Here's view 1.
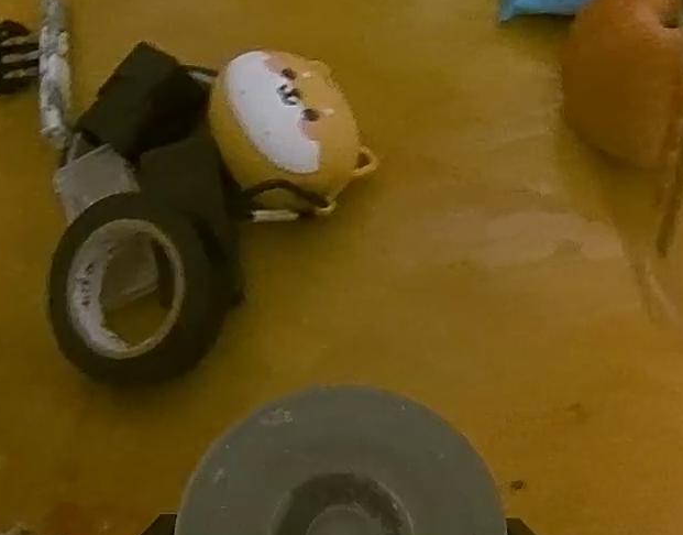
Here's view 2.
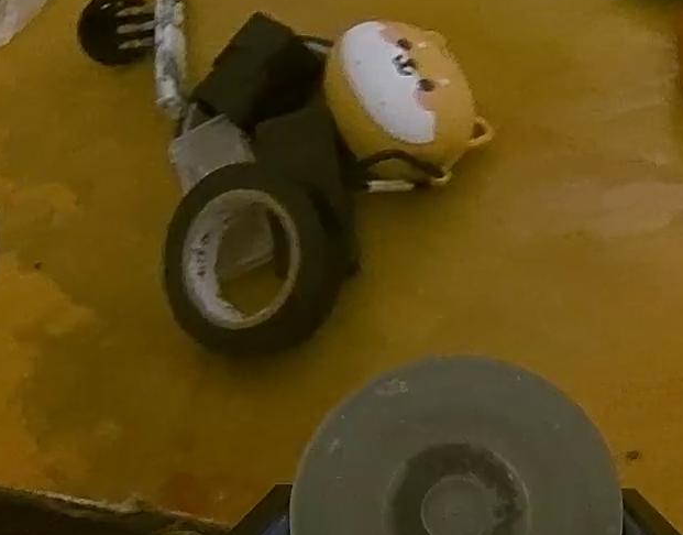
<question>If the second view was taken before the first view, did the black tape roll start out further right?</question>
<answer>Yes.</answer>
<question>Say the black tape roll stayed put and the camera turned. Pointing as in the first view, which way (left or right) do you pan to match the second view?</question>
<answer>Left.</answer>
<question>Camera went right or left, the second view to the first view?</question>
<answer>Right.</answer>
